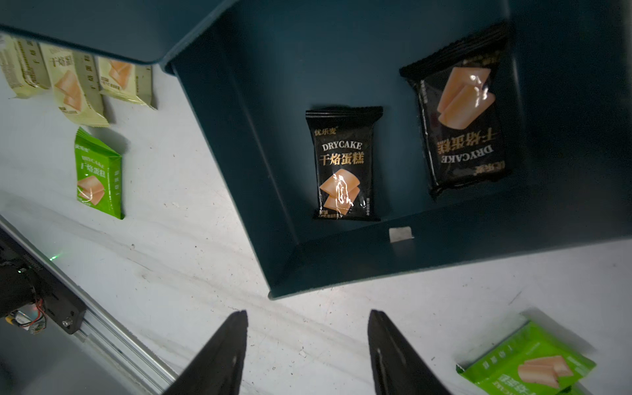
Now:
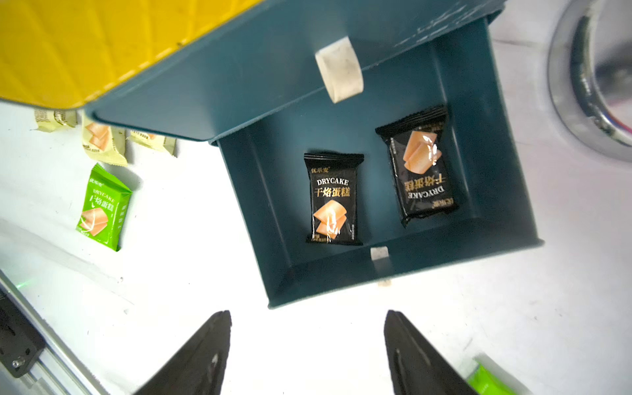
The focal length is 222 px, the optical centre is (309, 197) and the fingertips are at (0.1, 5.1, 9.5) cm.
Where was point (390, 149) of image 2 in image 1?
[420, 97]
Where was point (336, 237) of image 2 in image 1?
[348, 213]
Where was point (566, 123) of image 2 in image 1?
out of view
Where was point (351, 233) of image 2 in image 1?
[365, 208]
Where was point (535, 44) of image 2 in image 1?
out of view
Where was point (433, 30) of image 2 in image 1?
out of view
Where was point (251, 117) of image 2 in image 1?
[205, 15]
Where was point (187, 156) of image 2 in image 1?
[171, 110]
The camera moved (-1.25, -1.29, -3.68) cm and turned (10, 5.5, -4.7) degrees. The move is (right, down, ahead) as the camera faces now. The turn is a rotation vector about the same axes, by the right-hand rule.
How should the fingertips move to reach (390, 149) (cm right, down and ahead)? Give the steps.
Match in image 1: (420, 97)
Lens distortion: small
Corrected for the turn = (420, 97) rotated by (-10, -5.5, 4.7) degrees = (395, 151)
Parallax in x = 395 - 390 = 5 px, too small to triangulate
Depth ≈ 19.7 cm
Right of the camera ≈ 7.2 cm
Down from the camera ≈ -4.0 cm
Offset = (right, down, depth) - fingertips = (7.2, -4.0, 19.7) - (0.1, 5.1, 9.5) = (7.1, -9.1, 10.2) cm
If I closed now, would that point be between the fingertips? no
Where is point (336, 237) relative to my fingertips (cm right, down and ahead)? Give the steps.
Match in image 1: (348, 213)
Lens distortion: small, but non-square pixels can throw off triangulation
Depth ≈ 21.0 cm
Right of the camera ≈ 2.5 cm
Down from the camera ≈ 3.5 cm
Offset = (right, down, depth) - fingertips = (2.5, 3.5, 21.0) - (0.1, 5.1, 9.5) = (2.4, -1.6, 11.5) cm
If I closed now, would that point be between the fingertips? no
